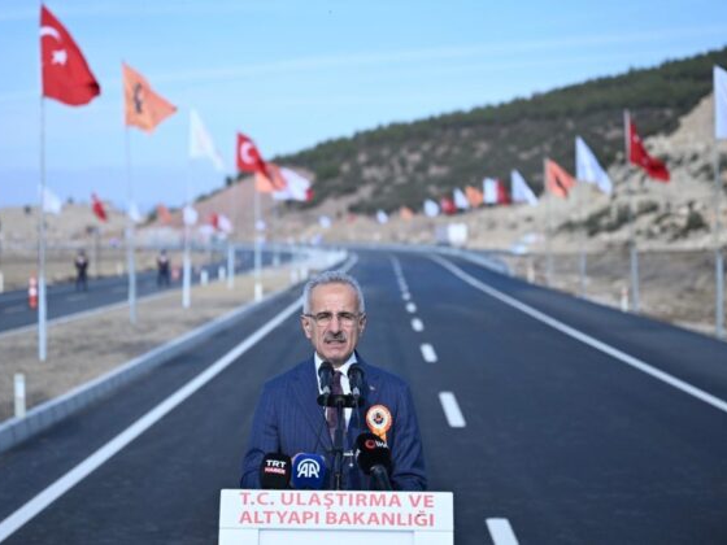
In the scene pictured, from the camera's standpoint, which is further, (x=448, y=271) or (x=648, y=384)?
(x=448, y=271)

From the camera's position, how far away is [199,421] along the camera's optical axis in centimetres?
1266

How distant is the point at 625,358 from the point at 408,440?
15.3 m

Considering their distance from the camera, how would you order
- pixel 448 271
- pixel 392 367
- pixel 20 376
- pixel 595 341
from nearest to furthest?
pixel 20 376 → pixel 392 367 → pixel 595 341 → pixel 448 271

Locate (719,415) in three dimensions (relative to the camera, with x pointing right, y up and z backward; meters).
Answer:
(4.11, -1.66, -12.66)

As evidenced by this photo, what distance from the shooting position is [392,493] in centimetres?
354

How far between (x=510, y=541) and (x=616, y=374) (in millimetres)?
9820

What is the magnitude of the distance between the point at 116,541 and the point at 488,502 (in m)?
2.89

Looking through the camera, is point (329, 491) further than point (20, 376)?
No

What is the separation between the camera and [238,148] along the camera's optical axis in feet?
125

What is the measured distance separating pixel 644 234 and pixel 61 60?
59.3m

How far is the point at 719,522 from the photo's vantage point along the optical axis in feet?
25.8

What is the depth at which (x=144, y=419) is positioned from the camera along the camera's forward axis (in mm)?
12838

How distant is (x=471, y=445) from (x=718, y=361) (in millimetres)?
8719

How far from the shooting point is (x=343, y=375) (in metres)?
4.13

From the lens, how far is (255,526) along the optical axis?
3.59 meters

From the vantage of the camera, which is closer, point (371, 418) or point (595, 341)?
point (371, 418)

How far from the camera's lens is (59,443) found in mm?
11441

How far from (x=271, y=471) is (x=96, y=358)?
50.6 feet

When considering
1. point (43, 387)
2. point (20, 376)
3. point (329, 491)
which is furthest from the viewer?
point (43, 387)

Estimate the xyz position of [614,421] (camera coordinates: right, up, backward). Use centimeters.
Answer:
(286, -169, -1246)

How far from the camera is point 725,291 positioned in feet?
128

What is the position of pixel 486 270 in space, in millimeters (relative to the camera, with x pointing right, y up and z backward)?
(6616, 104, -58937)
